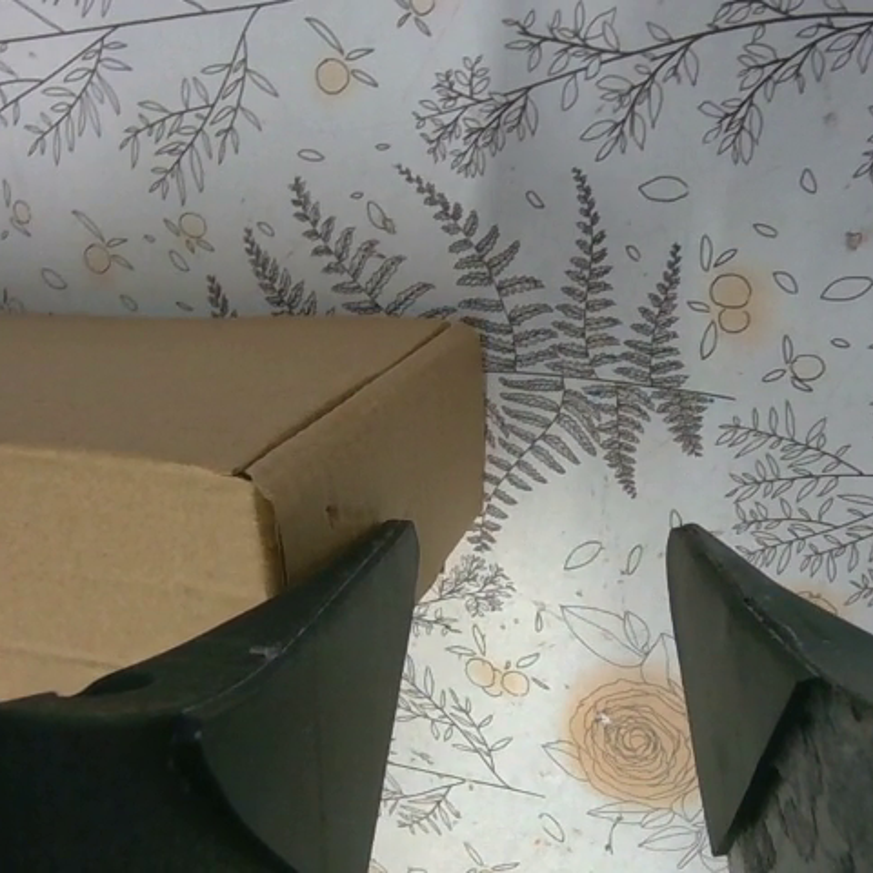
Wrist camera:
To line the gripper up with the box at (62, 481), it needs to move 2.9 in to the left.
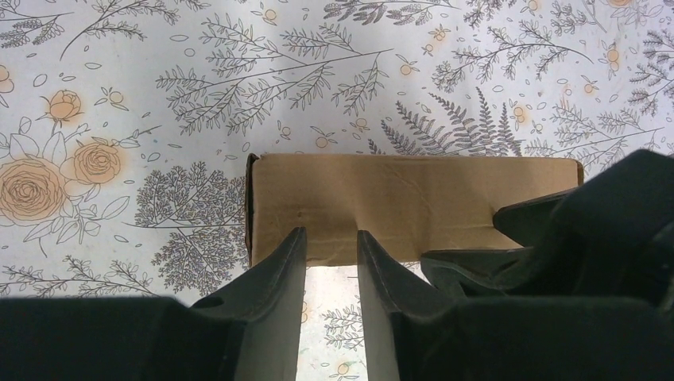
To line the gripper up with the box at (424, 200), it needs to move 1.8 in to the right.
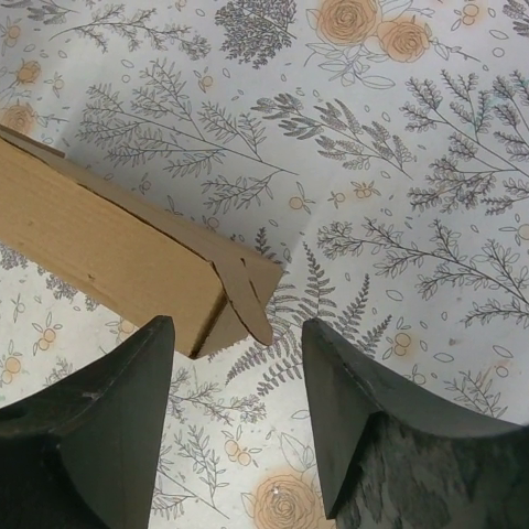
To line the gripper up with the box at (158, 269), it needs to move 1.5 in to the left.
